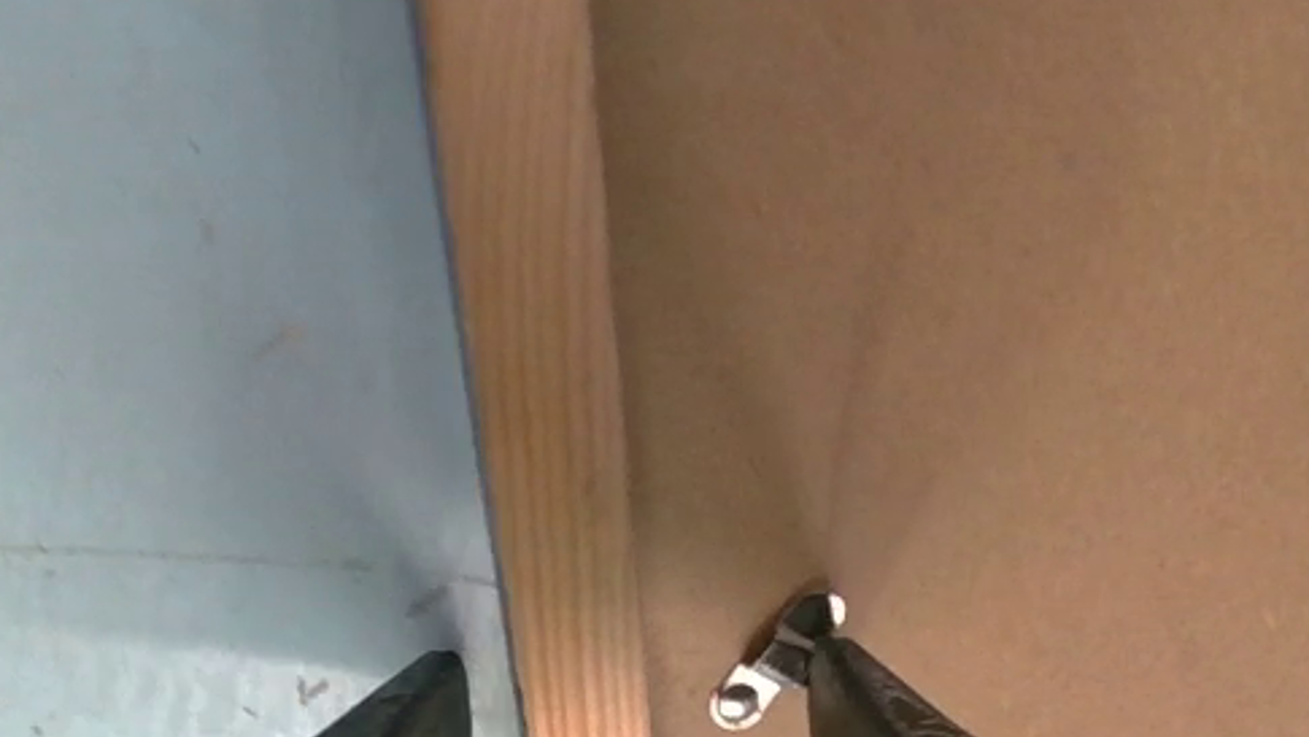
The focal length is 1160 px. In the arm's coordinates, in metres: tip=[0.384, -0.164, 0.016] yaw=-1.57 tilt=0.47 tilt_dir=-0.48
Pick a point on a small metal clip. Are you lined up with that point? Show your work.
Small metal clip: pixel (778, 662)
Spot straight below the gripper: (620, 652)
Offset right in the picture ~ 0.022 m
Offset up in the picture ~ -0.004 m
Picture right, in the arm's axes = (cos(yaw), sin(yaw)) = (cos(-1.57), sin(-1.57)) = (0.001, -1.000)
Picture up, in the arm's axes = (-sin(yaw), cos(yaw)) = (1.000, 0.001)
Move = offset right * picture right + offset up * picture up = 0.022 * (0.001, -1.000) + (-0.004) * (1.000, 0.001) = (-0.004, -0.022) m
Goal = tip + move = (0.384, -0.164) + (-0.004, -0.022) = (0.380, -0.186) m
Distance to move = sqrt((-0.004)**2 + (-0.022)**2) = 0.022 m
Lined up (within 0.02 m)? 0.022 >= 0.02, so no
